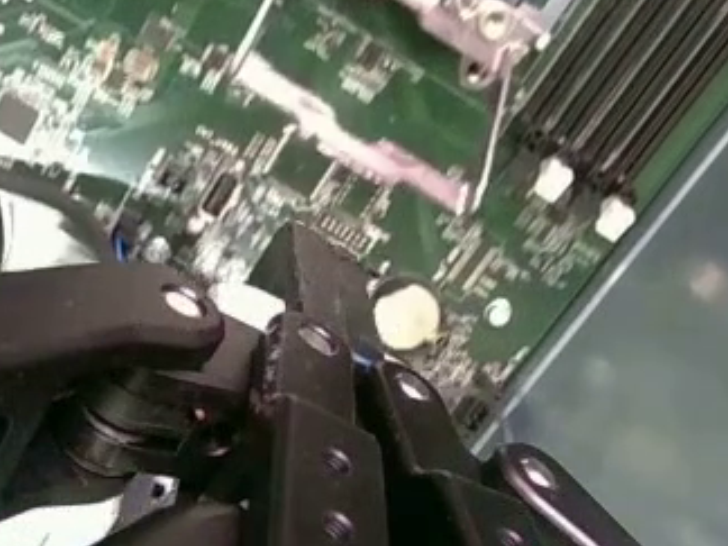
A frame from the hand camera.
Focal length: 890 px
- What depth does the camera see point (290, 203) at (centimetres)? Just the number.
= 25.5
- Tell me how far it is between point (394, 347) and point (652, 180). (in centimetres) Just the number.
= 8.5
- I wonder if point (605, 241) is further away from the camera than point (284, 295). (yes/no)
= Yes.
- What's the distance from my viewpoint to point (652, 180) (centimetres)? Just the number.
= 26.0
